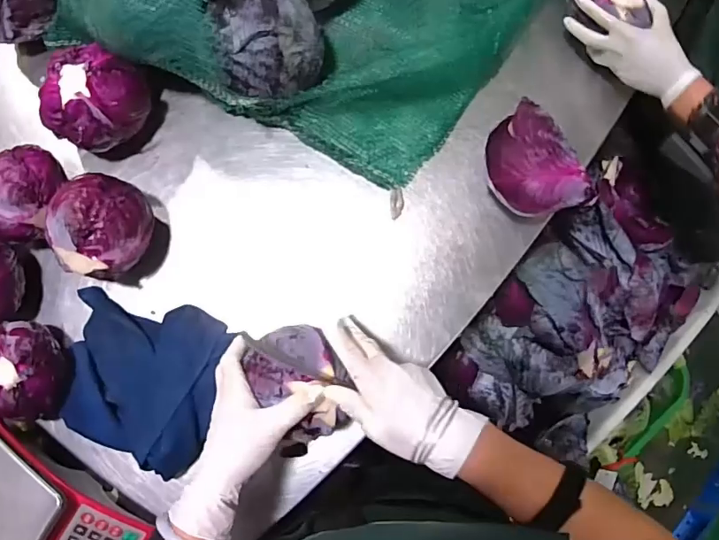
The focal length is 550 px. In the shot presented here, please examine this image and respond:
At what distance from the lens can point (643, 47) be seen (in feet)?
1.718

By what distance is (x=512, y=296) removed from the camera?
2.607ft

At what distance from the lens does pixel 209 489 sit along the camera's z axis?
400 mm

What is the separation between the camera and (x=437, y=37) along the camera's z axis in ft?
1.911

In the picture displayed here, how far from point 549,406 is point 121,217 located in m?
0.651

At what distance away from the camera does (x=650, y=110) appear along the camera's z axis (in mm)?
847

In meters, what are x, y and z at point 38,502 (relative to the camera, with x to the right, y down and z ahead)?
(-0.303, 0.236, 0.430)

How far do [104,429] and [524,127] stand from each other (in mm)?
581

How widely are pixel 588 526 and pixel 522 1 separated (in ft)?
1.812

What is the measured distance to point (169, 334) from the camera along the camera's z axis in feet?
1.812

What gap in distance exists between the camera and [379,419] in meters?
0.430

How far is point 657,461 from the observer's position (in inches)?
51.03

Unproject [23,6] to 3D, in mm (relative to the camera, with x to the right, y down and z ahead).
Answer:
(-404, -327, 518)

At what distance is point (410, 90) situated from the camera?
56.1 cm

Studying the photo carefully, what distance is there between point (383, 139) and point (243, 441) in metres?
0.337

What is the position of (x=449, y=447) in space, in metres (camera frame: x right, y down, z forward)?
(0.076, 0.143, 0.422)
